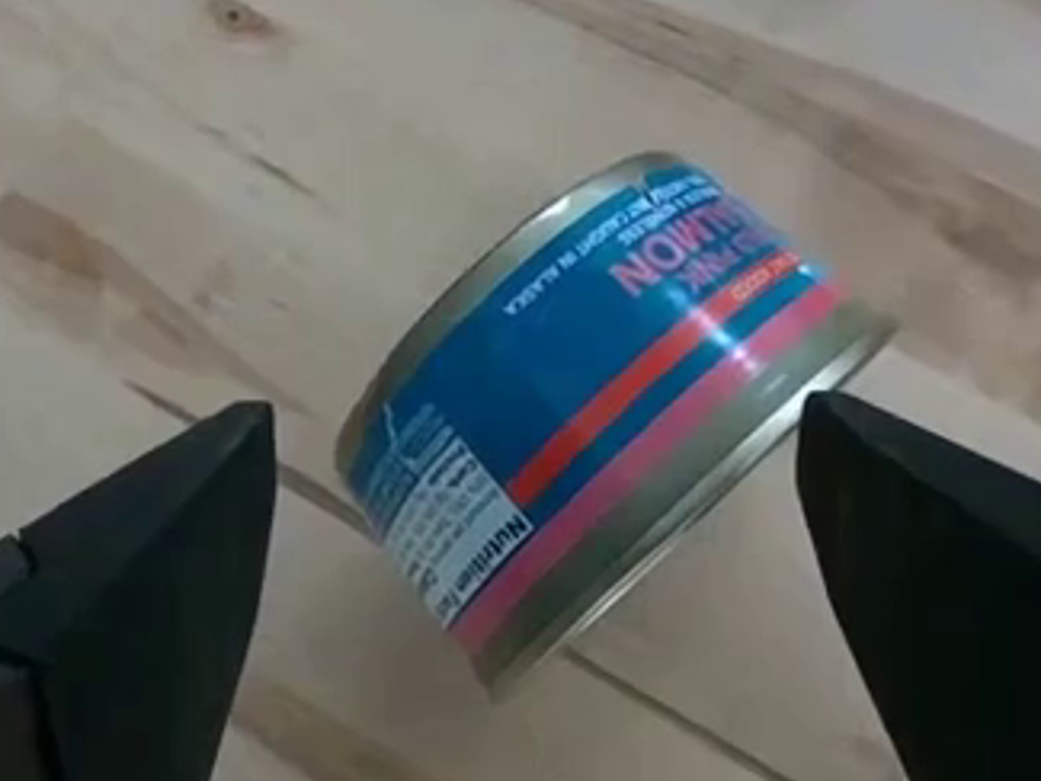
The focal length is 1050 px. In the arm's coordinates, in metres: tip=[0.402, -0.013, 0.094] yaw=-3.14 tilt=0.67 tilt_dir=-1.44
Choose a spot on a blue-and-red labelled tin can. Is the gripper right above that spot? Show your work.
Blue-and-red labelled tin can: pixel (600, 379)
Going straight down, the gripper lands at: (565, 476)
Error right in the picture: about 0.005 m
Error up in the picture: about 0.012 m
Picture right, in the arm's axes = (cos(yaw), sin(yaw)) = (cos(-3.14), sin(-3.14)) = (-1.000, -0.002)
Picture up, in the arm's axes = (-sin(yaw), cos(yaw)) = (0.002, -1.000)
Move = error right * picture right + error up * picture up = 0.005 * (-1.000, -0.002) + 0.012 * (0.002, -1.000) = (-0.005, -0.012) m
Goal = tip + move = (0.402, -0.013) + (-0.005, -0.012) = (0.397, -0.025) m
Distance to move = sqrt((-0.005)^2 + (-0.012)^2) = 0.013 m
Lined up (within 0.02 m)? 0.013 < 0.02, so yes
